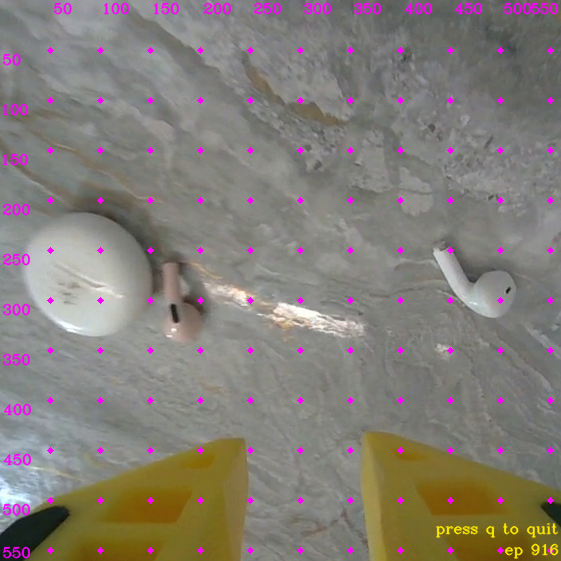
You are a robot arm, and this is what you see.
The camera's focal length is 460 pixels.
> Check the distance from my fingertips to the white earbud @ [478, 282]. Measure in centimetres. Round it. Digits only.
10
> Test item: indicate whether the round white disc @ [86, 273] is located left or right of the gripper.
left
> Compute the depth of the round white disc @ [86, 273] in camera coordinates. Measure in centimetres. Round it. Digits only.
17
